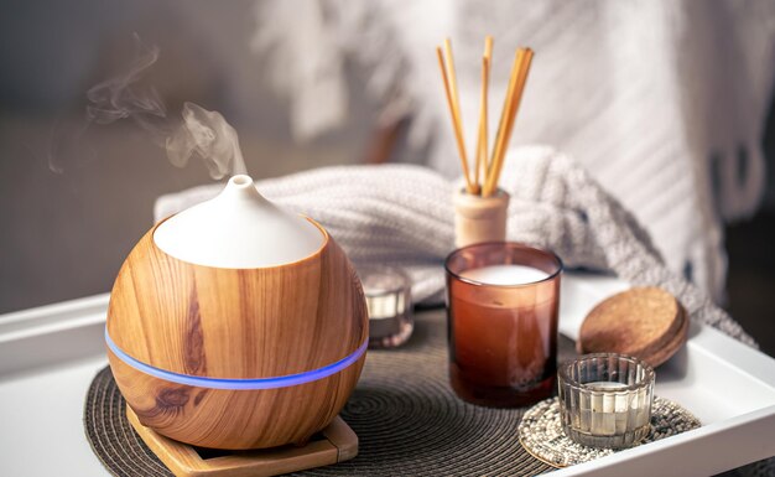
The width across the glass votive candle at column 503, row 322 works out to 7.4 cm.
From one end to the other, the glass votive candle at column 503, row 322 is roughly 11.4 cm.
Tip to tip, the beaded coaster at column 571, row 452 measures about 11.9 cm.
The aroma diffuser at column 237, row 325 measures 15.8 cm across.
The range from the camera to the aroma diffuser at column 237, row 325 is 90.4 cm.
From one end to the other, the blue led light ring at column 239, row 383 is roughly 15.0 cm.
